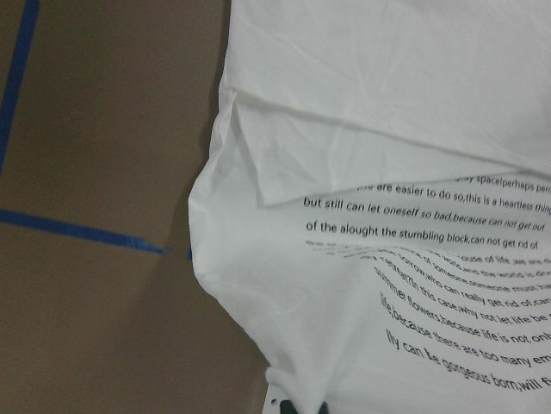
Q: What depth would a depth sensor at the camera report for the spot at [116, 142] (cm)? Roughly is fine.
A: about 30 cm
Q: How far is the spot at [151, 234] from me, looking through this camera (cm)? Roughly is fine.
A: about 31 cm
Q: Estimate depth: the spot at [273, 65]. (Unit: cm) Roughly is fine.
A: about 31 cm
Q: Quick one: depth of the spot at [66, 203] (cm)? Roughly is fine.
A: about 30 cm
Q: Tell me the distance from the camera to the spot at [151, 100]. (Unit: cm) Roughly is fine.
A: about 31 cm
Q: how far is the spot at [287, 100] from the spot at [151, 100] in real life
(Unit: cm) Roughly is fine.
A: about 10 cm
